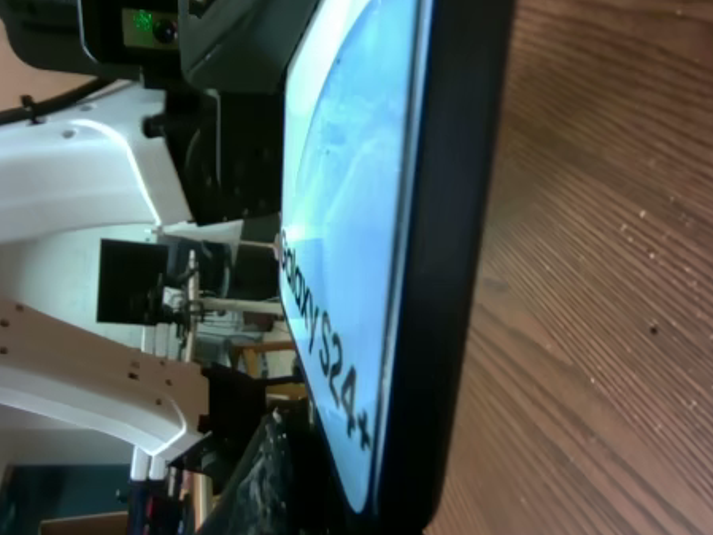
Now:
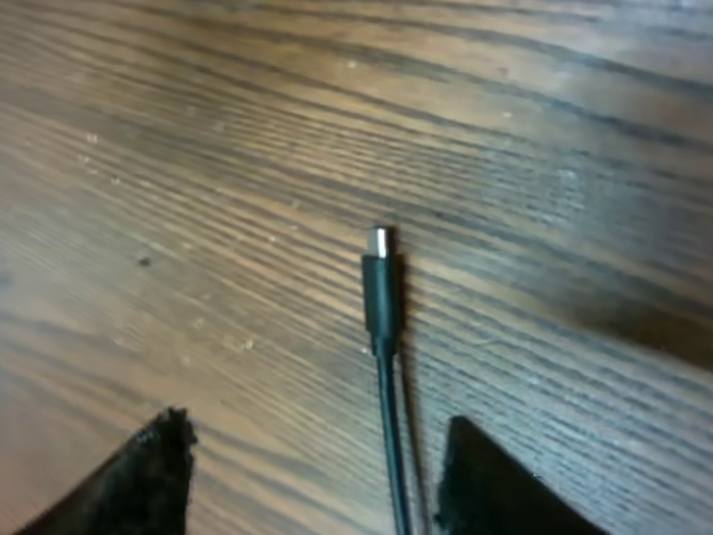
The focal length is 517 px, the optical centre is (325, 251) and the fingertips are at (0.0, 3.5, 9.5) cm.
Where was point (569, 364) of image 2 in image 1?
out of view
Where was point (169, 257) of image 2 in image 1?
[684, 337]
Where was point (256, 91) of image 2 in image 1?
out of view
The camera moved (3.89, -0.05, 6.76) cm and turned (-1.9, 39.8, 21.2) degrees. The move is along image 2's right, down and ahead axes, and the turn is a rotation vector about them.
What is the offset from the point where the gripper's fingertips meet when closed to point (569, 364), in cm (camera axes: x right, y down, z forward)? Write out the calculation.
Match in image 1: out of view, so can't triangulate
Estimated depth ≈ 11.8 cm
Right of the camera = (x − centre x) × depth ÷ focal length = (569 − 325) × 11.8 ÷ 517 = 5.6 cm
Down from the camera = (y − centre y) × depth ÷ focal length = (364 − 251) × 11.8 ÷ 517 = 2.6 cm
Offset = (right, down, depth) − fingertips = (5.6, 2.6, 11.8) − (0.0, 3.5, 9.5) = (5.6, -0.9, 2.3) cm
Between the fingers? no
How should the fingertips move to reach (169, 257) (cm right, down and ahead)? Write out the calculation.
Match in image 1: (684, 337)
Lens distortion: small
Without the rotation = (684, 337) rotated by (1.9, -39.8, -21.2) degrees = (288, 255)
Shift in x = 288 − 169 = 119 px
Pixels from centre = 288 − 325 = -37 px
Depth = (focal length × move right − pixels from centre × move ahead) ÷ shift = (517 × 3.89 − (-37) × 6.76) ÷ 119 = (2011.13 − (-250.12)) ÷ 119 = 2261.25 ÷ 119 = 19.0 cm
Right of the camera = (x − centre x) × depth ÷ focal length = (169 − 325) × 19.0 ÷ 517 = -5.7 cm
Down from the camera = (y − centre y) × depth ÷ focal length = (257 − 251) × 19.0 ÷ 517 = 0.2 cm
Offset = (right, down, depth) − fingertips = (-5.7, 0.2, 19.0) − (0.0, 3.5, 9.5) = (-5.7, -3.3, 9.5) cm
Between the fingers? no
